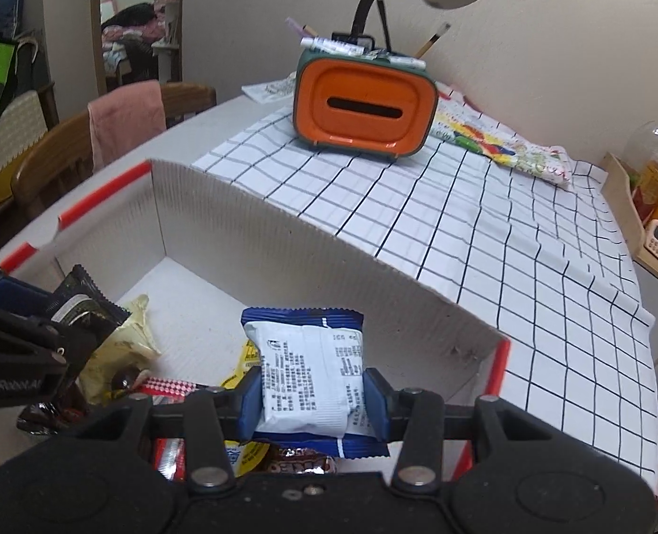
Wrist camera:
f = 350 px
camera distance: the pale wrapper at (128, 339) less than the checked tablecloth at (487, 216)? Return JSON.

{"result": true}

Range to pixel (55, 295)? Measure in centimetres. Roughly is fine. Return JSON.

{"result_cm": 16}

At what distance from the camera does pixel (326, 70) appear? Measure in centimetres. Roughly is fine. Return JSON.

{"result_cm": 40}

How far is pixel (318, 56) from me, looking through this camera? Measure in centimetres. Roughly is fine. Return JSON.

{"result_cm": 38}

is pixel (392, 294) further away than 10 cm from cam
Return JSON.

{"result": true}

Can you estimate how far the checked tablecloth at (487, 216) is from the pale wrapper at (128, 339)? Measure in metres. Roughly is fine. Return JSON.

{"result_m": 0.44}

